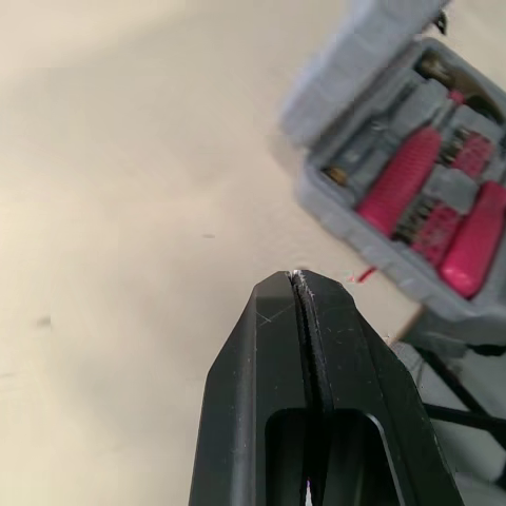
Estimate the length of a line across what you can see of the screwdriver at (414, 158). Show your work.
True size ≈ 2.2 cm
Opposite edges: (400, 148), (431, 170)
Size in pixels = √((431 − 400)² + (170 − 148)²) = 38 px
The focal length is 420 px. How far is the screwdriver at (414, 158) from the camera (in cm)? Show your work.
Depth = focal length × true size / size in pixels = 420 × 2.2 / 38 = 24.3 cm
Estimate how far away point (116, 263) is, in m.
0.167
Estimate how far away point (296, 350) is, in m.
0.066
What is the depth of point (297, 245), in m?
0.201
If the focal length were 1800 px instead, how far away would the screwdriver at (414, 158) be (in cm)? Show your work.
Depth = focal length × true size / size in pixels = 1800 × 2.2 / 38 = 104.2 cm
